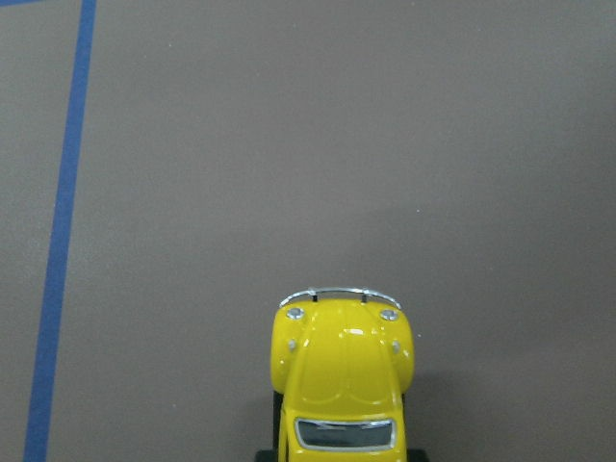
Relative to the camera, the surface at x=222, y=144 sits at a depth of 251 mm.
From the lens, the surface at x=89, y=200 is about 239 mm away.
In this image, the depth of the surface at x=26, y=175 is roughly 247 mm.
The camera is separated from the surface at x=83, y=109 by 264 mm.
From where the picture was taken, the surface at x=27, y=146 is about 255 mm away.
The range from the camera to the surface at x=18, y=150 is 254 mm.
The depth of the surface at x=1, y=72 is 278 mm.
